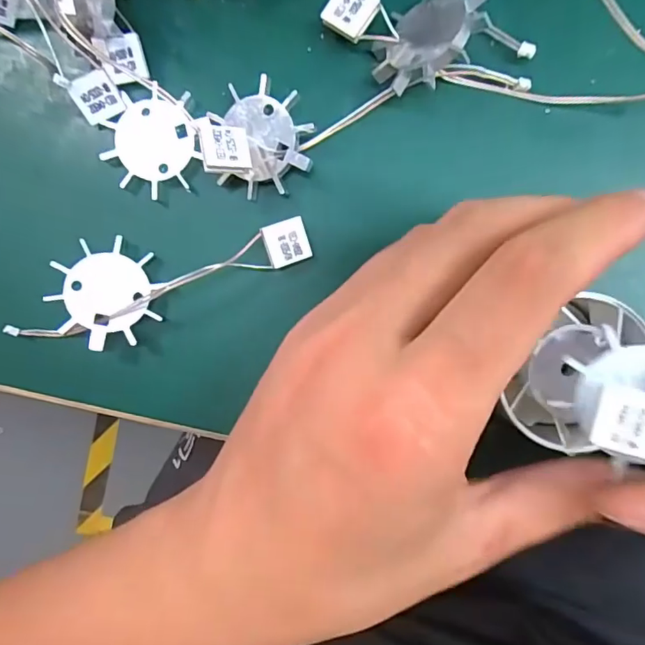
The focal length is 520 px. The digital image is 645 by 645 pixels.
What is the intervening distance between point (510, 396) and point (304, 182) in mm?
106

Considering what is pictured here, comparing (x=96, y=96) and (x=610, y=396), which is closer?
(x=610, y=396)

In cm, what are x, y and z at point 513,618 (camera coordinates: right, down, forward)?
(11.2, 17.5, 30.4)

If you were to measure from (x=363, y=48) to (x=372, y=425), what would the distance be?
0.468 feet

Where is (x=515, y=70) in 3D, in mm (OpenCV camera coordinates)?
(71, -93, 189)

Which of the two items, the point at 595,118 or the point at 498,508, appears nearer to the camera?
the point at 498,508

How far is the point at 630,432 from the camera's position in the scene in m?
0.124

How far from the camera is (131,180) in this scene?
0.191m

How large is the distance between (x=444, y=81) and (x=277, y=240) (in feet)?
0.275

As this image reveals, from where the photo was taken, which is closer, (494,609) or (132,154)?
(132,154)

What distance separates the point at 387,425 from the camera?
115 mm

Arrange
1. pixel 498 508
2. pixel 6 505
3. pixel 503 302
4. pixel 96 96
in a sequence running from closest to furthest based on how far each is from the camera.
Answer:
1. pixel 503 302
2. pixel 498 508
3. pixel 96 96
4. pixel 6 505

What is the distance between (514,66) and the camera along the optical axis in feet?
0.620

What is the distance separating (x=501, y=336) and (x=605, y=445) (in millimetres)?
41

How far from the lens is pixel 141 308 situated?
18.8 cm

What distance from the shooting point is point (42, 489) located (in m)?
0.694

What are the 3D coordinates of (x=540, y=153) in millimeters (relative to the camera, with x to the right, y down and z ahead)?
(83, -64, 195)

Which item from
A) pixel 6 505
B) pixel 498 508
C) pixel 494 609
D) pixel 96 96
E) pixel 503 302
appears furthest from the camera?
pixel 6 505

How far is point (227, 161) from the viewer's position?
0.169 metres

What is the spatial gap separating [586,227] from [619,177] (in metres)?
0.092

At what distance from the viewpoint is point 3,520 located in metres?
0.640

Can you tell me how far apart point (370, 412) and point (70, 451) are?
731 mm

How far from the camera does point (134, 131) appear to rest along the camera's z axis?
19.0cm
